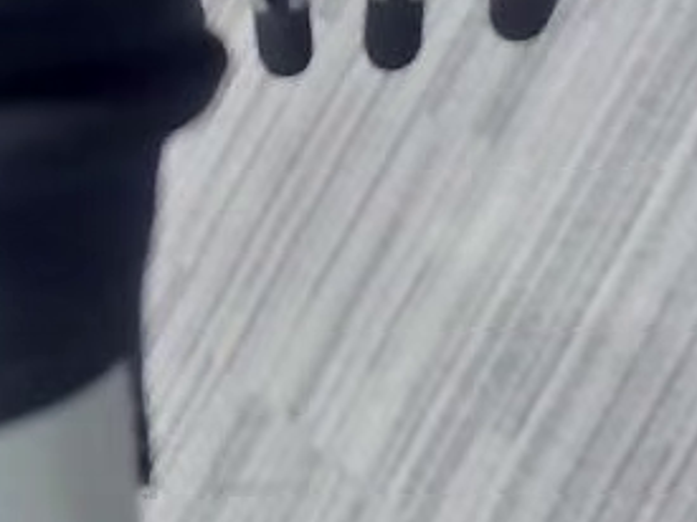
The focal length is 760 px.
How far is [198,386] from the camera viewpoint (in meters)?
0.73

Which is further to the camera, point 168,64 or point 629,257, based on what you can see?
point 629,257

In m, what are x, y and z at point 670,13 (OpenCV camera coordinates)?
(0.262, -0.203, 0.629)

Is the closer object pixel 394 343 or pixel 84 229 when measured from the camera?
pixel 84 229

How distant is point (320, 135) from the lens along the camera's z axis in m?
0.73

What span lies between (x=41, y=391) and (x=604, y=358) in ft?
1.93

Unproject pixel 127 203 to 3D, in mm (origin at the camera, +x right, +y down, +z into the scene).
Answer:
(-19, -5, 65)

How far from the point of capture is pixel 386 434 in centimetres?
66.3

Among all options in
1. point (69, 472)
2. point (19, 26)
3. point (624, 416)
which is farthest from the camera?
point (624, 416)

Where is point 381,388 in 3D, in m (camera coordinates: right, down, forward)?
(0.026, 0.106, 0.670)

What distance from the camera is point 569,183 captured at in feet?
2.09

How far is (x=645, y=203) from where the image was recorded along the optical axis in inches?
24.16

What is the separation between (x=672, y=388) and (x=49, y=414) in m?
0.59

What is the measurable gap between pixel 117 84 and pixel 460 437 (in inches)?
23.99

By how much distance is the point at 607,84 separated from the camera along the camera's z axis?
638mm

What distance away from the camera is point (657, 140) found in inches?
24.31

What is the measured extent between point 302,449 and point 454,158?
28.6 cm

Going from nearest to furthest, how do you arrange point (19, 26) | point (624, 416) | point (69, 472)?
point (19, 26), point (69, 472), point (624, 416)

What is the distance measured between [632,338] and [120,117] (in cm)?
59.3

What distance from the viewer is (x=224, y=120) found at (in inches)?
30.33

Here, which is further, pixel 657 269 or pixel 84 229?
pixel 657 269

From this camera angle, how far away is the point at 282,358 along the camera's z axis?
0.71m

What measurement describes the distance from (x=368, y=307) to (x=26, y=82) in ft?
2.08
